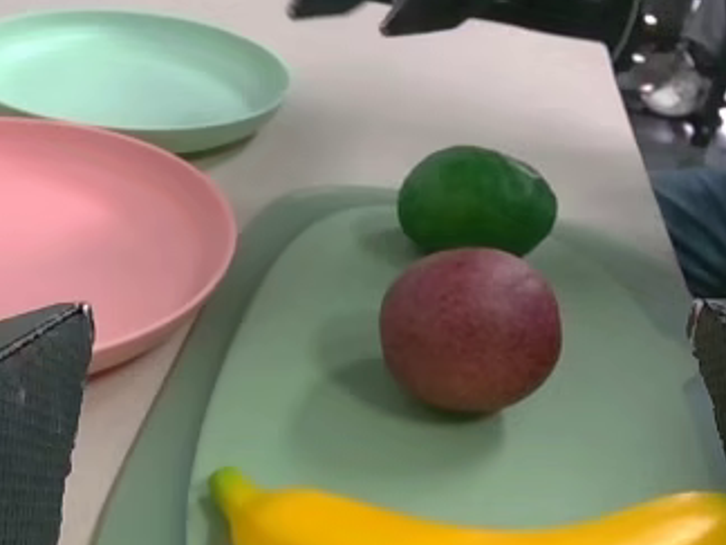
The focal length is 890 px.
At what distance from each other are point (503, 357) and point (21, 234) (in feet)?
0.682

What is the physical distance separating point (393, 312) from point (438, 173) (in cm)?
10.9

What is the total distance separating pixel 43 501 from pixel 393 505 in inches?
7.74

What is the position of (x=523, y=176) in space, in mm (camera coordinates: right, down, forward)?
(71, -43, 394)

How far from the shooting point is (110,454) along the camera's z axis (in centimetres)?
27.5

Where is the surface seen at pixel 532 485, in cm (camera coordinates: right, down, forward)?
(5.5, 6.9, 29.1)

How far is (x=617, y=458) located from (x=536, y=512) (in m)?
0.045

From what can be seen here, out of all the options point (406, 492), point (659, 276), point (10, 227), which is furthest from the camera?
point (659, 276)

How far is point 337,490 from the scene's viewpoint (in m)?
0.272

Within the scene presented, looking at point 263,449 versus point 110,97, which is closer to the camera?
point 263,449

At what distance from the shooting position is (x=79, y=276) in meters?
0.348

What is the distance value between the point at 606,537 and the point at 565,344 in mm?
130

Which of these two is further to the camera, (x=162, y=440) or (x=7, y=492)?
(x=162, y=440)

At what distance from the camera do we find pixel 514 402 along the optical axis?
12.22 inches

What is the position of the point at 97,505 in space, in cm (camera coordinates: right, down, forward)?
(-7.8, 6.9, 25.6)

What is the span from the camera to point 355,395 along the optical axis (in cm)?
31.4

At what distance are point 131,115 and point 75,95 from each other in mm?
39

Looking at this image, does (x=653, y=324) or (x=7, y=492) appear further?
(x=653, y=324)

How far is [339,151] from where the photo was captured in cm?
50.4

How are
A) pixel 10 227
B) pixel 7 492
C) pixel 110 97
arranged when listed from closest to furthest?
1. pixel 7 492
2. pixel 10 227
3. pixel 110 97

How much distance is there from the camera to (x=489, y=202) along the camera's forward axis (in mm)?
384

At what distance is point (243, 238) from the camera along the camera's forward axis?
396 mm

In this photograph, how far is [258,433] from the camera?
288mm
